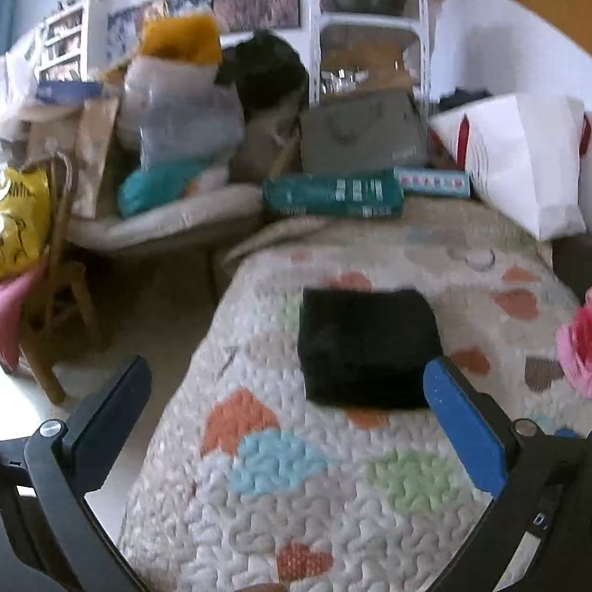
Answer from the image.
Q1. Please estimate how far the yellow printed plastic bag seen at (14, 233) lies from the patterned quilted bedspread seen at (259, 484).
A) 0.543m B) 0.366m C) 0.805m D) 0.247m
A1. C

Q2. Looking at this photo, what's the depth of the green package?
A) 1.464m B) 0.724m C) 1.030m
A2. B

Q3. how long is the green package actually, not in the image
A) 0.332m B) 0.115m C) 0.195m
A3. A

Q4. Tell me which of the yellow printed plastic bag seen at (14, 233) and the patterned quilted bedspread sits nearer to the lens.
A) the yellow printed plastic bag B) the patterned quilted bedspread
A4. B

